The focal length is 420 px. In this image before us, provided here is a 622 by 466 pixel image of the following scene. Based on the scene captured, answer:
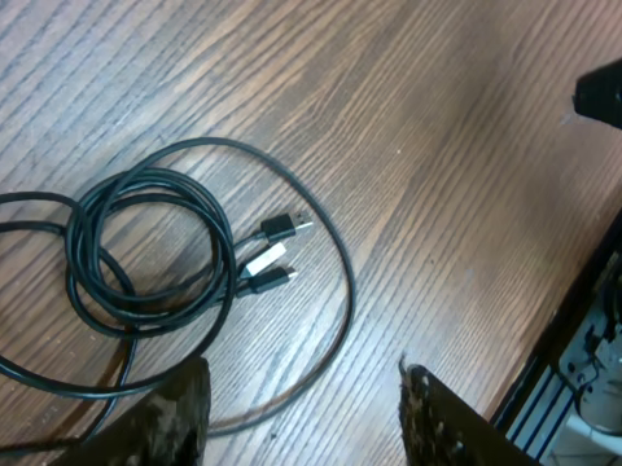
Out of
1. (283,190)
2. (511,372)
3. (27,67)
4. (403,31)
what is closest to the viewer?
(27,67)

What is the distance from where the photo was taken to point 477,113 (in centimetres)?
33.2

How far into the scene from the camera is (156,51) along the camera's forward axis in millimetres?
237

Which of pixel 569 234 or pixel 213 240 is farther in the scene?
pixel 569 234

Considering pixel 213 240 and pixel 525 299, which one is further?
pixel 525 299

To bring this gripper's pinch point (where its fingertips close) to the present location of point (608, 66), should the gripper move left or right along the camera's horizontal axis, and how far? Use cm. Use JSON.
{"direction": "right", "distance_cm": 11.7}

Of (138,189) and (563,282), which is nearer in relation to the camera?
(138,189)

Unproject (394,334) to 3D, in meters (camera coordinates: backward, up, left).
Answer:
(-0.316, -0.076, -0.063)

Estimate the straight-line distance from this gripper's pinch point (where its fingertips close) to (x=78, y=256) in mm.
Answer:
174

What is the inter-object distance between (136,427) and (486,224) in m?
0.331

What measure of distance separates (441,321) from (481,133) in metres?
0.153

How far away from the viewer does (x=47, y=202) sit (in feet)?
0.725

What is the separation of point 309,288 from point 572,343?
24.1 centimetres

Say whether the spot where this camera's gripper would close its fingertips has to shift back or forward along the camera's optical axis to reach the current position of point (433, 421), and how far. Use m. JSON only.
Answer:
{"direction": "back", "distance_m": 0.024}

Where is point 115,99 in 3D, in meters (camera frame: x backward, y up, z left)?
(-0.230, 0.074, 0.107)

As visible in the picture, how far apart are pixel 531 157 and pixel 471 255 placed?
0.105m

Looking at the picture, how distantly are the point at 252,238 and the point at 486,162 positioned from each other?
0.667 feet

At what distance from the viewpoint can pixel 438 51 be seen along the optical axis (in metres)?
0.313

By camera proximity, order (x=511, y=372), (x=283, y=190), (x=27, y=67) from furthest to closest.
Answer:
(x=511, y=372), (x=283, y=190), (x=27, y=67)

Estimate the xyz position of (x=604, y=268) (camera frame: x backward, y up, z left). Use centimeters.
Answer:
(-37.6, -3.2, -26.5)

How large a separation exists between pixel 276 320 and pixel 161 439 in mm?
214

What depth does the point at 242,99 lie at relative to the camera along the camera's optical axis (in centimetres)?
25.8

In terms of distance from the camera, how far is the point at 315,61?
0.903ft

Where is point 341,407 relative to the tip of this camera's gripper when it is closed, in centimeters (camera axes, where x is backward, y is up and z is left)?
(-20.7, -9.1, -2.3)

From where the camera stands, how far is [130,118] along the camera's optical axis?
23.4 centimetres

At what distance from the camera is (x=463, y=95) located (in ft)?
1.068

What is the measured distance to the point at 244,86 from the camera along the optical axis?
258 millimetres
